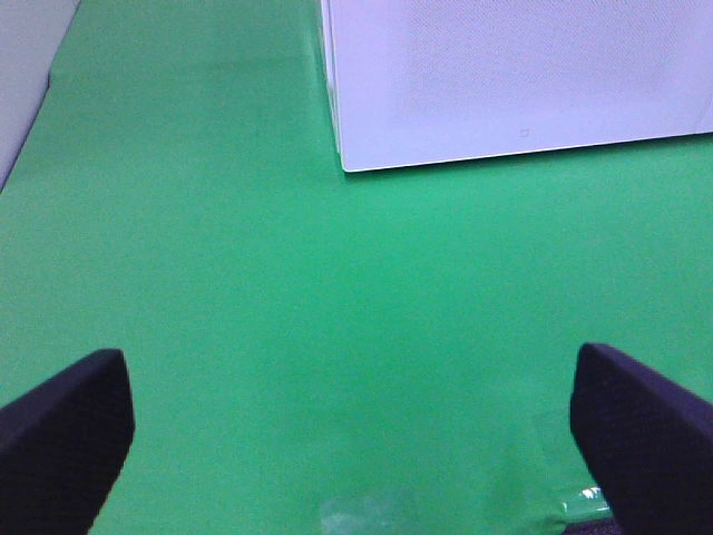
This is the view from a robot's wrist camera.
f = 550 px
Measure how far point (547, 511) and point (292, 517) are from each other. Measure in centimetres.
15.7 centimetres

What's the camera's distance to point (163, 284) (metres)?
Roughly 0.481 metres.

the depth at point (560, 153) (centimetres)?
Depth: 56.9 centimetres.

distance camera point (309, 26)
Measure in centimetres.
It's 79.2 centimetres away.

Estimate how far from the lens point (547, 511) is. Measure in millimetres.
339 millimetres from the camera.

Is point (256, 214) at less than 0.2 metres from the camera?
No

